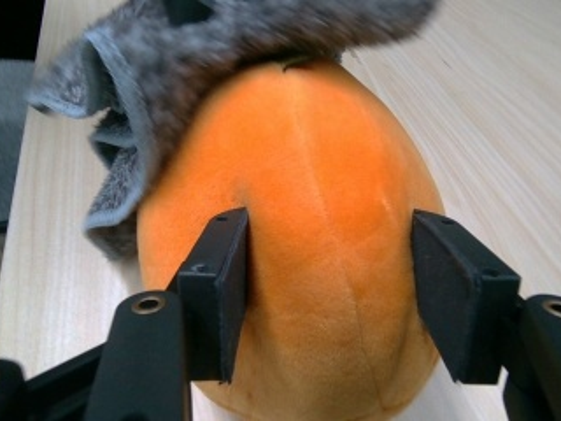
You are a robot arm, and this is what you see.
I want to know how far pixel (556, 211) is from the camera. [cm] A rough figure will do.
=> 24
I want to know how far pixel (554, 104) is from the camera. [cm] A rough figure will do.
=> 31
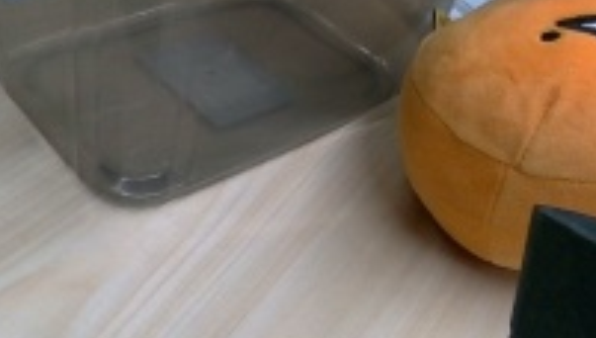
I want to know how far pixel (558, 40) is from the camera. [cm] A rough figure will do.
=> 23
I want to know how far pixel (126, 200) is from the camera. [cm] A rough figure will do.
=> 25
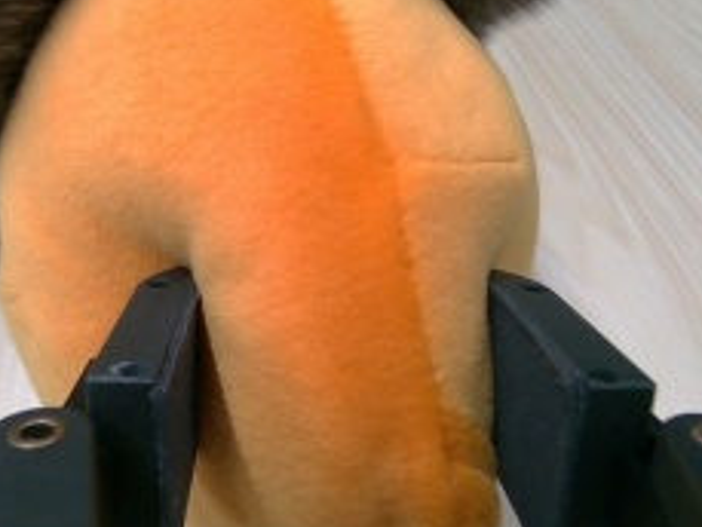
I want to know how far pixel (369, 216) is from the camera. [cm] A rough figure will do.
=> 8
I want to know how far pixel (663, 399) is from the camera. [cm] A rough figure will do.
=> 20
